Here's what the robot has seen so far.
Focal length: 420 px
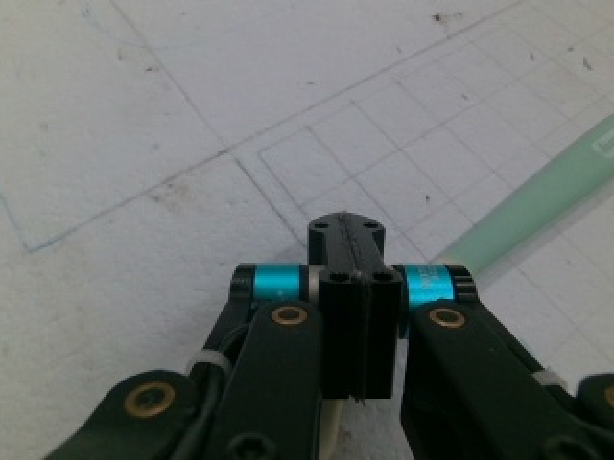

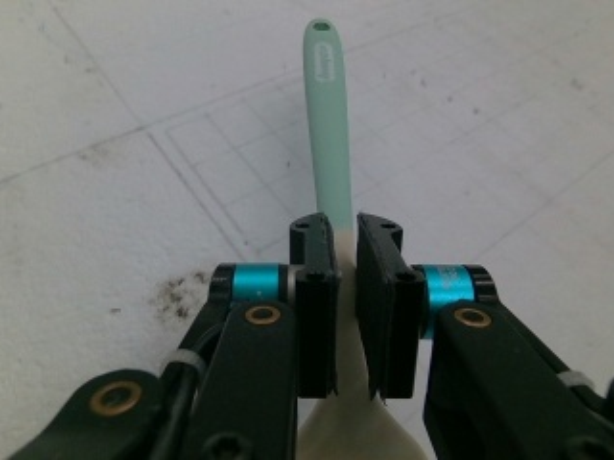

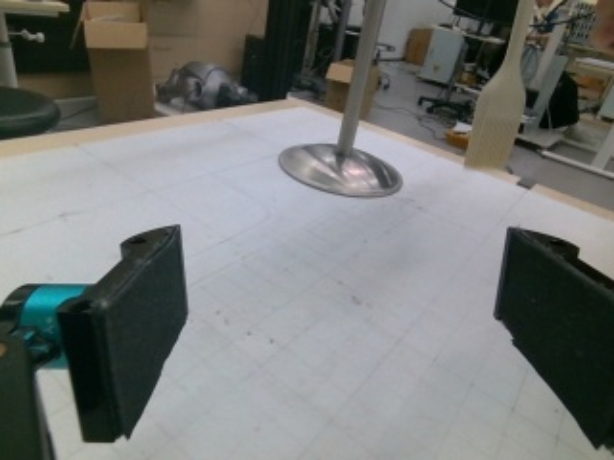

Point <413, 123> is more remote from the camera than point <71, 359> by 320.8 cm.
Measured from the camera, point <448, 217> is 43.4 cm away.
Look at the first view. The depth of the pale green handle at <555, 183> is 13.2 cm.
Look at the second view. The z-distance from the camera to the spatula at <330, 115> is 13.9 cm.
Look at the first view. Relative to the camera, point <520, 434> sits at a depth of 4.7 cm.
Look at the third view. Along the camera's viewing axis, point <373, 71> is 302.1 cm out.
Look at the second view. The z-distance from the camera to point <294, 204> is 16.3 cm.
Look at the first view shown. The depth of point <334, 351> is 7.6 cm.
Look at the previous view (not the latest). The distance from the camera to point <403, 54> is 23.0 cm.
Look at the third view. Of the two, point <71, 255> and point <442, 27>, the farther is point <442, 27>.
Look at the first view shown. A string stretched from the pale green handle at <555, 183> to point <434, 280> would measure 8.0 cm.
